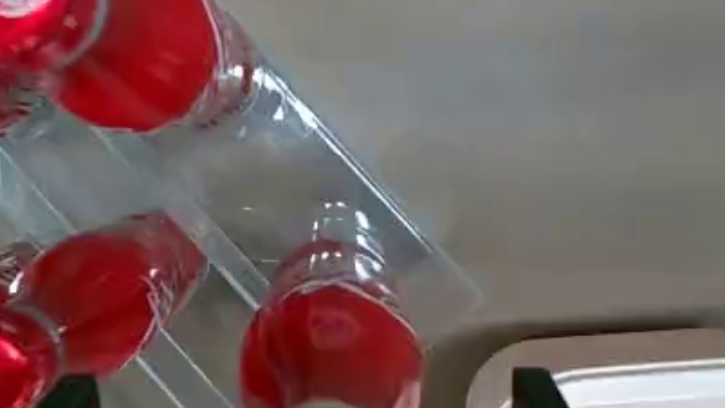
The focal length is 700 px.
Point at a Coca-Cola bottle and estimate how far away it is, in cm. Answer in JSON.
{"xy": [89, 302], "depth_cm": 21.8}
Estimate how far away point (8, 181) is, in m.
0.44
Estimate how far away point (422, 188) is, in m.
0.44
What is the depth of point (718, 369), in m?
0.30
